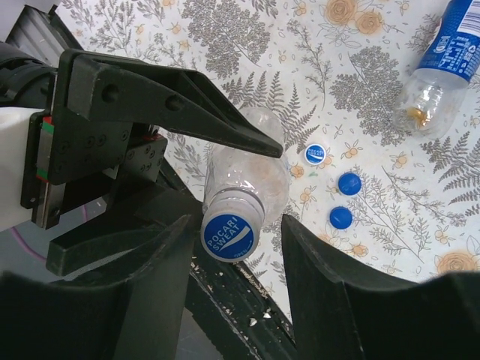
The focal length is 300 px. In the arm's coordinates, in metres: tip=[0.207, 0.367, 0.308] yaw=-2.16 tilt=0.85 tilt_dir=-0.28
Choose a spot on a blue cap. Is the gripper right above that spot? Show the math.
Blue cap: at (340, 215)
Going straight down, the gripper lands at: (237, 221)
Gap right in the picture ≈ 0.048 m
Gap up in the picture ≈ -0.041 m (measured in the arm's xy plane; from this camera angle, the point appears above the landing spot)
Picture right, in the arm's axes = (cos(yaw), sin(yaw)) = (cos(-2.16), sin(-2.16)) = (-0.556, -0.831)
Picture up, in the arm's axes = (-sin(yaw), cos(yaw)) = (0.831, -0.556)
Move = gap right × picture right + gap up × picture up = 0.048 × (-0.556, -0.831) + (-0.041) × (0.831, -0.556) = (-0.061, -0.017) m
Goal = tip + move = (0.207, 0.367) + (-0.061, -0.017) = (0.146, 0.350) m
Length of the move = √((-0.061)² + (-0.017)²) = 0.063 m
Lined up (within 0.02 m)? 0.063 ≥ 0.02, so no
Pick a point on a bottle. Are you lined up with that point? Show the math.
Bottle: at (247, 184)
Going straight down, the gripper lands at: (237, 221)
Gap right in the picture ≈ -0.002 m
Gap up in the picture ≈ 0.018 m
Picture right, in the arm's axes = (cos(yaw), sin(yaw)) = (cos(-2.16), sin(-2.16)) = (-0.556, -0.831)
Picture up, in the arm's axes = (-sin(yaw), cos(yaw)) = (0.831, -0.556)
Move = gap right × picture right + gap up × picture up = -0.002 × (-0.556, -0.831) + 0.018 × (0.831, -0.556) = (0.016, -0.008) m
Goal = tip + move = (0.207, 0.367) + (0.016, -0.008) = (0.223, 0.359) m
Length of the move = √(0.016² + (-0.008)²) = 0.018 m
Lined up (within 0.02 m)? 0.018 < 0.02, so yes
